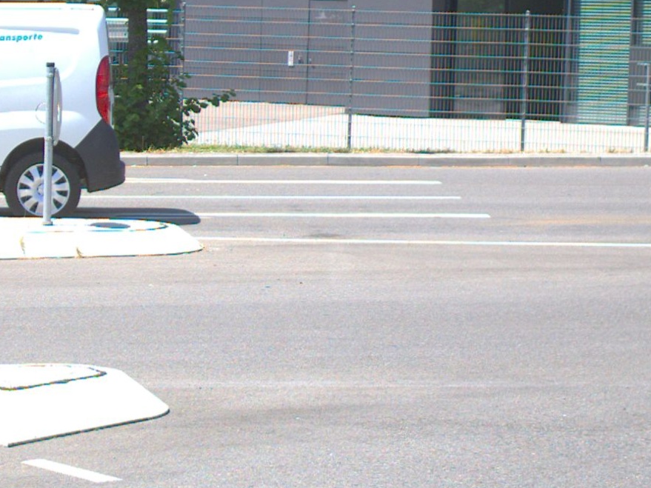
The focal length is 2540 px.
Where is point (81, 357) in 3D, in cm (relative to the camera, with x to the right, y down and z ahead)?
(-130, 60, 1346)

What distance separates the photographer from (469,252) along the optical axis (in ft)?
65.6

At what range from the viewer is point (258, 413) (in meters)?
11.8

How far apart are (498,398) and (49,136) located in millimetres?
9353

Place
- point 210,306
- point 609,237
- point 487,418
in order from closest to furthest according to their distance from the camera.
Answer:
point 487,418 < point 210,306 < point 609,237

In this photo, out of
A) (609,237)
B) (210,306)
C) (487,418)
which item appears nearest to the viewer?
(487,418)

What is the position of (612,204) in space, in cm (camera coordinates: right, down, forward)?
(268, -36, 2396)

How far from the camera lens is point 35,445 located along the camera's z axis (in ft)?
34.2

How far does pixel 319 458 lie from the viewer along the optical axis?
10703 mm

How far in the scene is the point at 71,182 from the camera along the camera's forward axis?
21.2 metres

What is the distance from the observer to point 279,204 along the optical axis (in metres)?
23.7

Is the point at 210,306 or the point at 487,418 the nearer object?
the point at 487,418

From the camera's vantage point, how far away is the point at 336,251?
1974 cm

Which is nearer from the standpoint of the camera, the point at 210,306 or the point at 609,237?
the point at 210,306

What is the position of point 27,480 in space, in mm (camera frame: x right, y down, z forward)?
(-1160, 914, 9846)

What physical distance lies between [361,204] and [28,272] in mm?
6287

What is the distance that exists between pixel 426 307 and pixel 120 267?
300cm

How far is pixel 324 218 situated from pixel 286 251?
2922mm

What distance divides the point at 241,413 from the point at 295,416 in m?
0.26

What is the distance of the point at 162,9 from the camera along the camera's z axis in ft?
102

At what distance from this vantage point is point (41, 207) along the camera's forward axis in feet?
69.1

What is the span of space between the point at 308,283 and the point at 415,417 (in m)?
5.70
